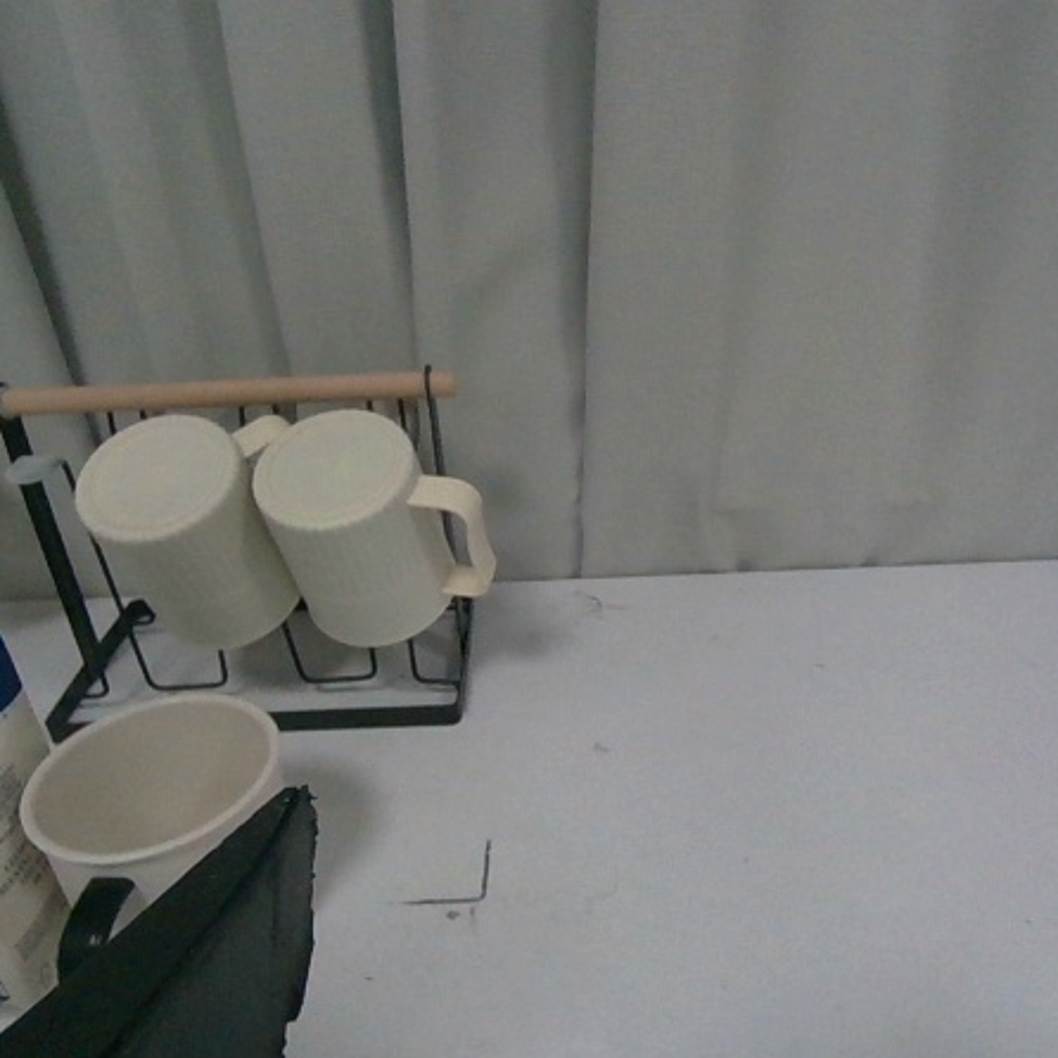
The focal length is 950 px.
[request] Turned a quarter turn counterclockwise, would the small white mug at x=148, y=788 sit above the cup at x=349, y=504 in the picture?
[reply] no
[request] To slide the cup at x=349, y=504 until it touches the small white mug at x=148, y=788, which way, left or right, must the cup at x=349, y=504 be pushed as seen in the image?
[reply] left
